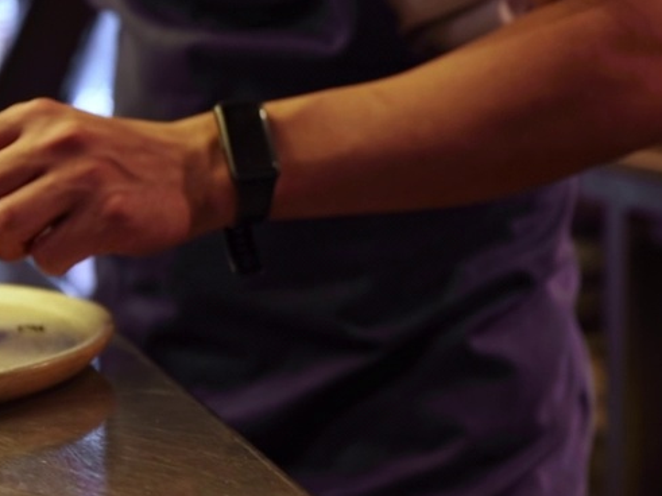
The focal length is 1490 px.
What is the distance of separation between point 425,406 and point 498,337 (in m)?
0.09

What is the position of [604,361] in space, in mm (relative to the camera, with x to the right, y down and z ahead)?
(487, 204, 2796)

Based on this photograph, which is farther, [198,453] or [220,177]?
[220,177]

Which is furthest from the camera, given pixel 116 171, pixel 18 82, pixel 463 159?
pixel 18 82

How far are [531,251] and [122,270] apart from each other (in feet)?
1.31

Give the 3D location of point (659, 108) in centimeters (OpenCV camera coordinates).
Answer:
(24, -11, 116)

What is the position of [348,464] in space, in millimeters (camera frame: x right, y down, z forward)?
(14, 185, 1299)

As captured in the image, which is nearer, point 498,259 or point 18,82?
point 498,259

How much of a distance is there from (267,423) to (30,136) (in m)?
0.46

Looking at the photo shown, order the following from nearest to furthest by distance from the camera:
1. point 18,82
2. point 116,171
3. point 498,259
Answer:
point 116,171 → point 498,259 → point 18,82

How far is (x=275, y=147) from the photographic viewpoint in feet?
3.40

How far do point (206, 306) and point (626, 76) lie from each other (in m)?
0.44

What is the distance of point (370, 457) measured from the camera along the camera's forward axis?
1.29 metres

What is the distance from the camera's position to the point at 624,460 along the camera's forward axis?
255 centimetres

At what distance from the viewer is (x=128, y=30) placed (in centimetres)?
147

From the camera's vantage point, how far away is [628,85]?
114cm

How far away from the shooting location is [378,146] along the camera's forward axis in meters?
1.08

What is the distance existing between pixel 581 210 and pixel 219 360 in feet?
5.92

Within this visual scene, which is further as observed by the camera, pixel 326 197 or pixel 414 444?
pixel 414 444

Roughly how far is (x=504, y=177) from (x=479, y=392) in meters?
0.23

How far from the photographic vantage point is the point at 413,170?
110 cm

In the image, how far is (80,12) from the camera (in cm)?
334

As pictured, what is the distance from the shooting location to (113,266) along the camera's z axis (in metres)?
1.50
